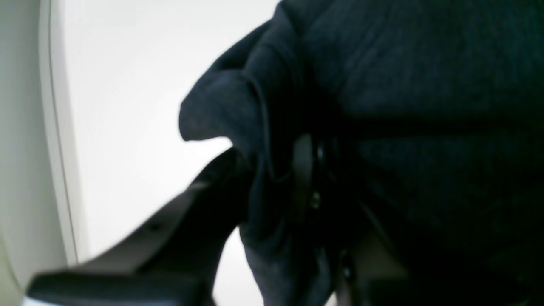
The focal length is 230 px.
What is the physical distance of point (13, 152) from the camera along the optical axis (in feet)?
1.204

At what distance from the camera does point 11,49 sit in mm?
305

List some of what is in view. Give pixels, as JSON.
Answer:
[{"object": "t-shirt", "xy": [425, 85]}]

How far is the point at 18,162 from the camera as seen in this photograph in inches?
14.66

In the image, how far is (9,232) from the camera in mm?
386

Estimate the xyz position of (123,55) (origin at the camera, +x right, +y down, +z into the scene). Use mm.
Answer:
(-132, -87, 198)

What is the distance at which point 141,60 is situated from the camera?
187mm

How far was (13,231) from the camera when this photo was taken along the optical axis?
390 mm

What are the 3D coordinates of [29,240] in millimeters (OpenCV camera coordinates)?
(-450, 154, 409)

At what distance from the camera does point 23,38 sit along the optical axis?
296 mm

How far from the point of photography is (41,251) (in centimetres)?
42.7

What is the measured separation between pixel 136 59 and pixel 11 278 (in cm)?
50.7
